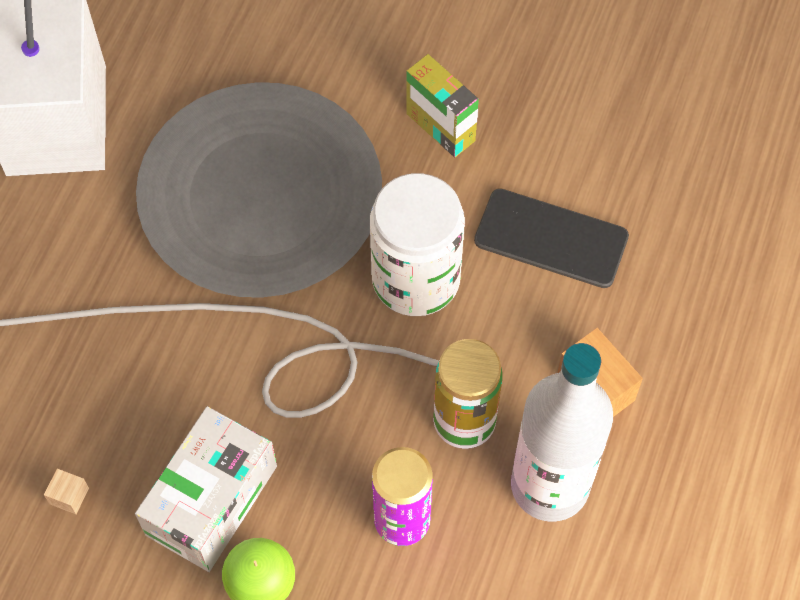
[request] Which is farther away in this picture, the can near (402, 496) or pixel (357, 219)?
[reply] pixel (357, 219)
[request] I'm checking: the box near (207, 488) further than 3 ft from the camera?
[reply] Yes.
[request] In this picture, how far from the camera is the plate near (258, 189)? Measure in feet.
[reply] 5.5
